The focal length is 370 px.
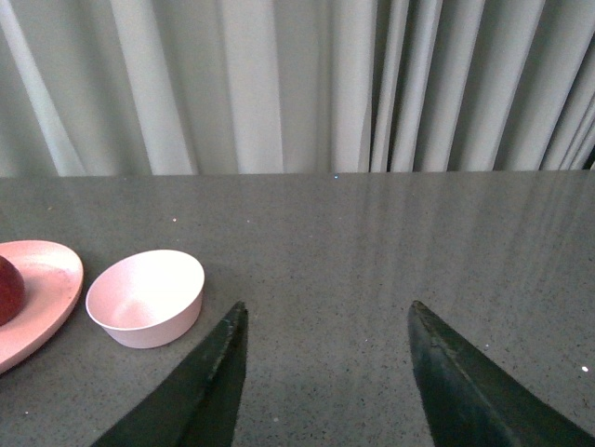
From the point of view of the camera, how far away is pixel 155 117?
657 mm

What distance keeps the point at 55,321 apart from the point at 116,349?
2.80 inches

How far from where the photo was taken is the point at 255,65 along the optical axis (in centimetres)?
60.4

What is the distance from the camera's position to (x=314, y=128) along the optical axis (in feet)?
2.272

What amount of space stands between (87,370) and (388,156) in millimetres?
589

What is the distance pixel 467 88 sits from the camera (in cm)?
64.3

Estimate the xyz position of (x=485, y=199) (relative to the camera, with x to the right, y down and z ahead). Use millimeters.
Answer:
(331, -50, 649)

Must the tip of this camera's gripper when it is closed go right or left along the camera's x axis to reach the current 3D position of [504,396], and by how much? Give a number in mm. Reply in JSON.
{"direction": "right", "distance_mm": 29}

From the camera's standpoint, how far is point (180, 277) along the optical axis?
43.7 cm

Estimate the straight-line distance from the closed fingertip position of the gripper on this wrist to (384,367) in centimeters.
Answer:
28.9

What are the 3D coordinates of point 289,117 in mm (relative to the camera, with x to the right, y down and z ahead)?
(-15, -195, 657)

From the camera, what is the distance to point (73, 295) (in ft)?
1.377

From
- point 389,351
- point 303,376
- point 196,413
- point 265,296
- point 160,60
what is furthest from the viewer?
point 160,60

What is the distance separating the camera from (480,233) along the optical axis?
0.555m

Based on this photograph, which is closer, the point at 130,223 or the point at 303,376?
the point at 303,376

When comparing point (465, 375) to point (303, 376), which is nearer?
point (465, 375)

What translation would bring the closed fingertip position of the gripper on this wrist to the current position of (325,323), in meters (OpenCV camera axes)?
(0.023, 0.082, 0.303)

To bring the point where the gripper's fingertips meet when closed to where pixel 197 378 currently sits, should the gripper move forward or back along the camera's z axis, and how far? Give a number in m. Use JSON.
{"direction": "back", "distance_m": 0.029}

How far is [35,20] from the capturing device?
563 millimetres

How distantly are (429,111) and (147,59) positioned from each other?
0.488 meters

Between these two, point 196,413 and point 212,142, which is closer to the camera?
point 196,413

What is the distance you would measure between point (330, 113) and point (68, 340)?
531 millimetres

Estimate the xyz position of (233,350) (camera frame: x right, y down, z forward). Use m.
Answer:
(-0.015, 0.028, 0.085)

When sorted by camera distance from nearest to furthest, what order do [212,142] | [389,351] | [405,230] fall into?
[389,351] < [405,230] < [212,142]

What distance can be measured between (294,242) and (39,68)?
19.81 inches

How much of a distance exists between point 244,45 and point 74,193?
400 mm

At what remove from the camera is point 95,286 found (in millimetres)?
394
